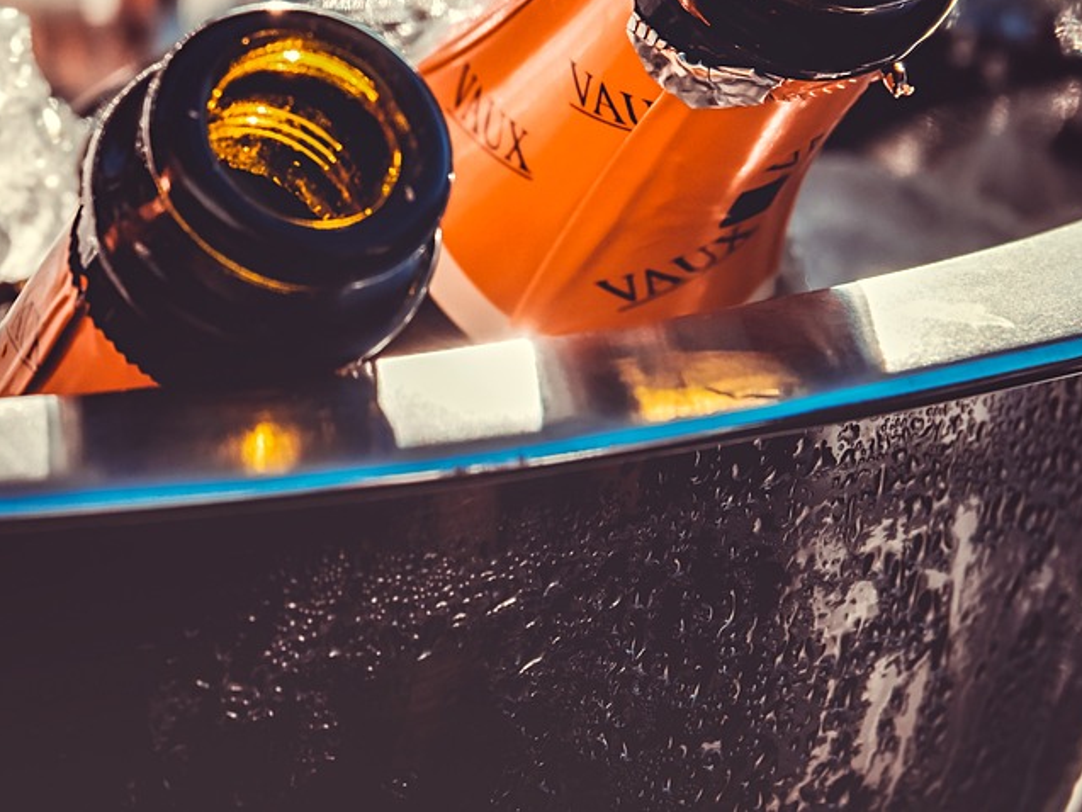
Operator: For a 70 mm opening, is the bottle neck at 260,204 narrow enough? Write 1 for yes and 0 for no.
Robot: 1
Operator: How much distance separates the camera from the bottle neck at 260,204, in millimeters?
Robot: 249 mm
